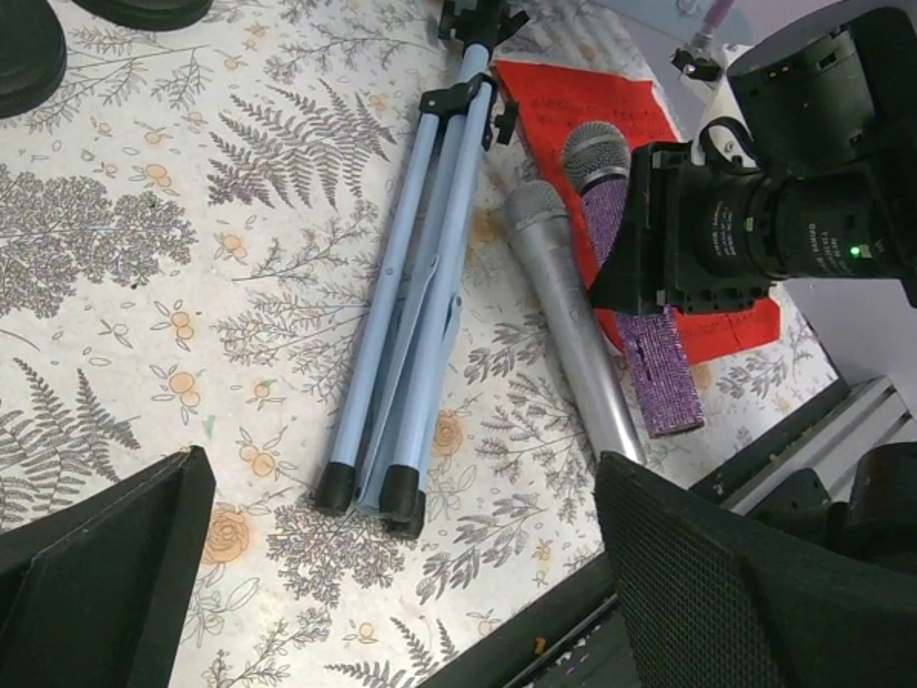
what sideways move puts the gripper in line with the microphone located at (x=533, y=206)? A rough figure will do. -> 9 centimetres right or so.
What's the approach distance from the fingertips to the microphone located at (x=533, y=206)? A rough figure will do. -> Roughly 31 centimetres ahead of the tips.
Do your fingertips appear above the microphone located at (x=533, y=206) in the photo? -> No.
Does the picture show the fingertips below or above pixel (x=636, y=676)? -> In the picture, the fingertips are above pixel (x=636, y=676).
